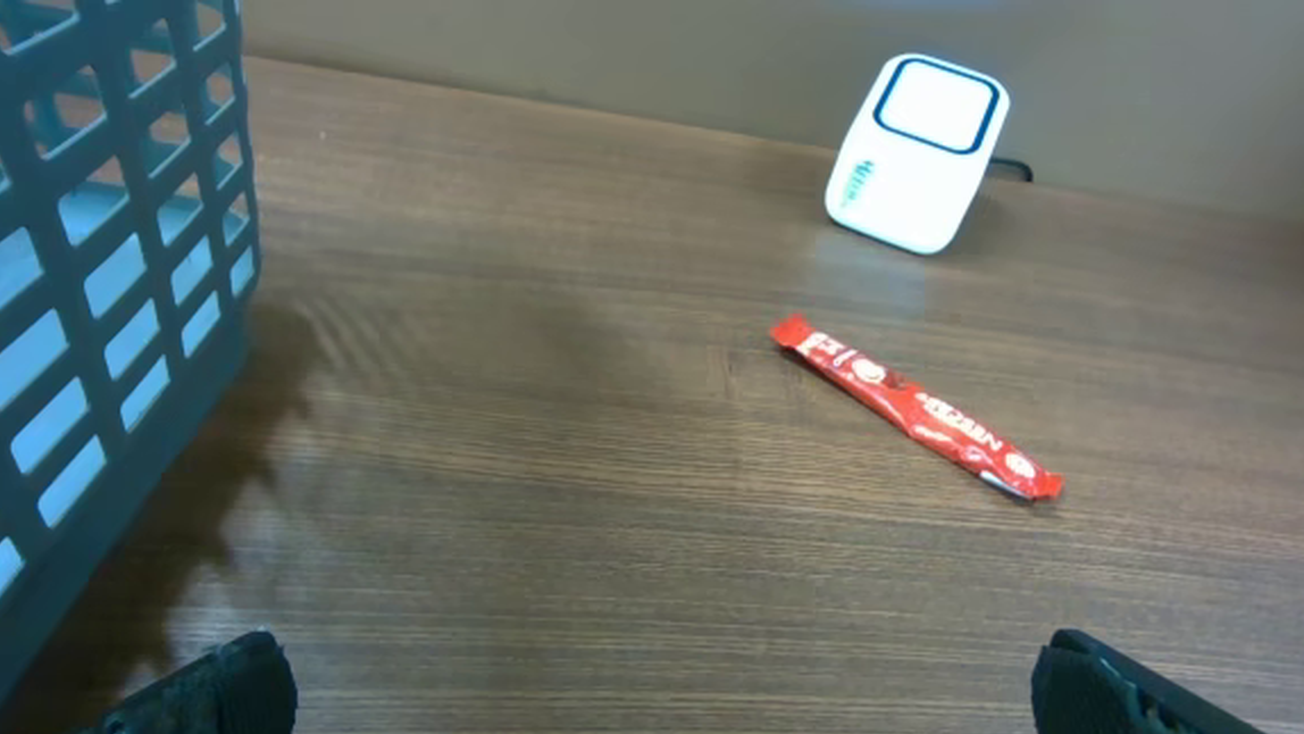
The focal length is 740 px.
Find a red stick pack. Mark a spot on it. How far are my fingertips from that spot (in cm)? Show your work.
Where the fingertips would meet: at (666, 672), depth ~ 9.5 cm
Red stick pack: at (921, 412), depth ~ 36.0 cm
Ahead = object depth - fingertip depth = 36.0 - 9.5 = 26.5 cm
Right of the fingertips ~ 12.2 cm
Down from the fingertips ~ -3.3 cm
Straight-line distance = sqrt(ahead**2 + right**2 + down**2) = sqrt(26.5**2 + 12.2**2 + (-3.3)**2) = 29.4 cm
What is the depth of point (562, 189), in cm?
47.6
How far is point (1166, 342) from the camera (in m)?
0.47
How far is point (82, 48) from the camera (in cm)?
17.1
